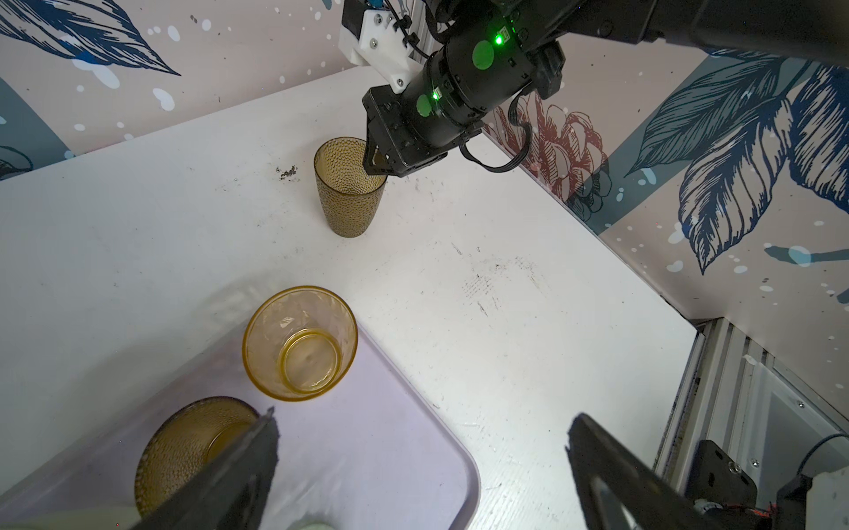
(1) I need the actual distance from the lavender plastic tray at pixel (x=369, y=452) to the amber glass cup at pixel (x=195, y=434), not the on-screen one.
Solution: 0.143m
